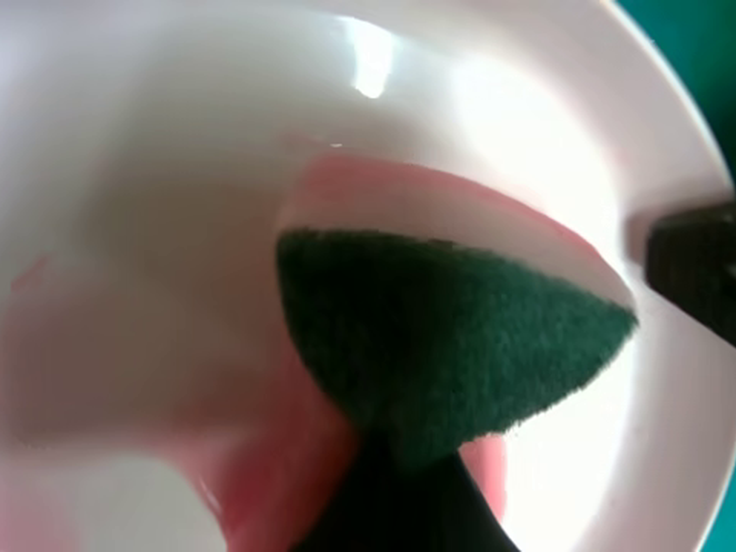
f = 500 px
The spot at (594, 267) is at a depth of 3.8 inches.
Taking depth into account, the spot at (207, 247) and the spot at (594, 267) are 3.0 inches apart.
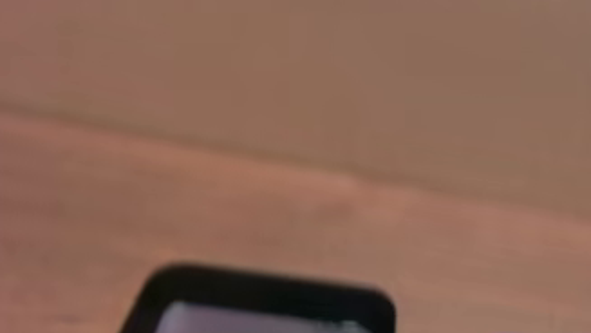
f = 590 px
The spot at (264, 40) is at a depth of 23.6 inches.
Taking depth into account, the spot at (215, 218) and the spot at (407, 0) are 10.6 inches apart.
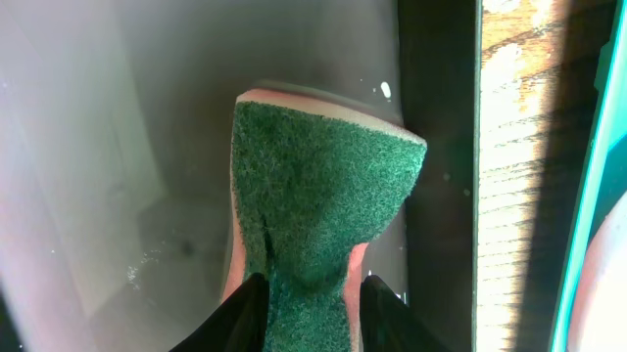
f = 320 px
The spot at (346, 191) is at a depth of 3.3 inches.
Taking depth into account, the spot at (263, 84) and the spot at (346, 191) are 2.0 inches apart.
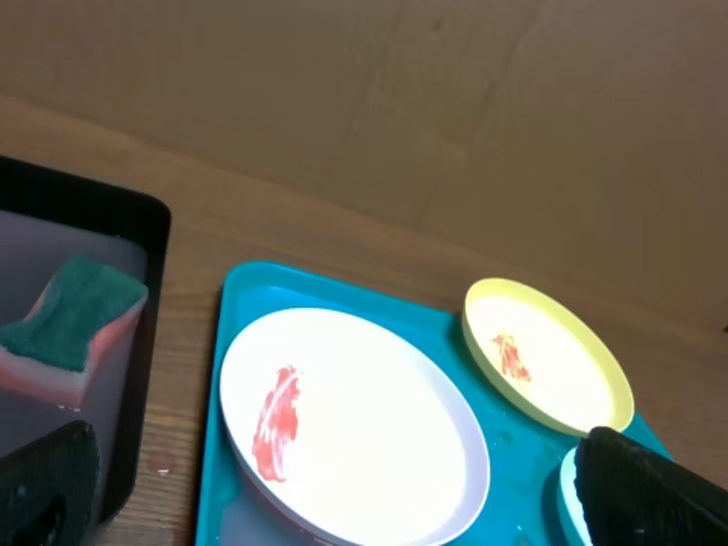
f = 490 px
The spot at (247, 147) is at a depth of 23.1 inches.
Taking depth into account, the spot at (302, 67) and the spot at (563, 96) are 12.9 inches apart.
